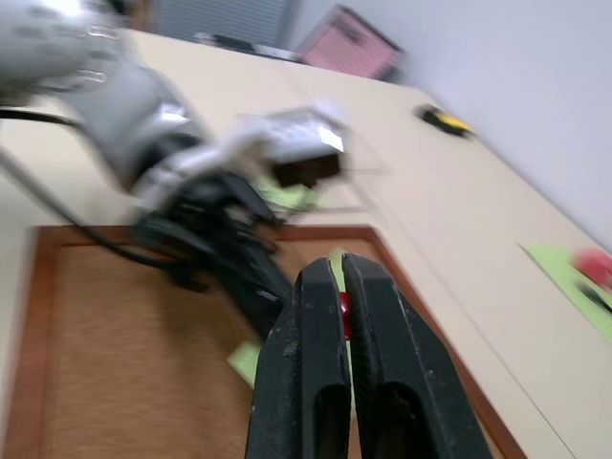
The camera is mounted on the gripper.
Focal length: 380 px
### For this image, determine the depth of pixel (359, 211).
Around 16 inches.

### For this image, determine the depth of pixel (162, 317).
Around 9 inches.

### For this image, determine the depth of pixel (230, 341).
Around 9 inches.

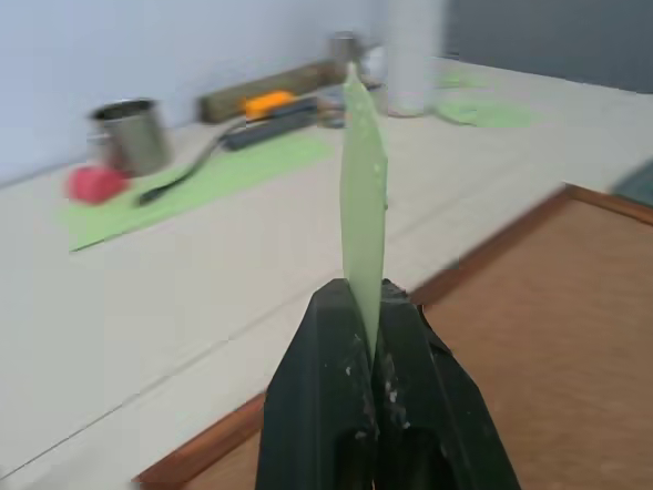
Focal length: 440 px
### For this image, determine the depth of pixel (142, 370).
Around 11 inches.

### For this image, determine the depth of pixel (301, 147).
Around 21 inches.

### For this image, determine the depth of pixel (244, 145).
Around 22 inches.

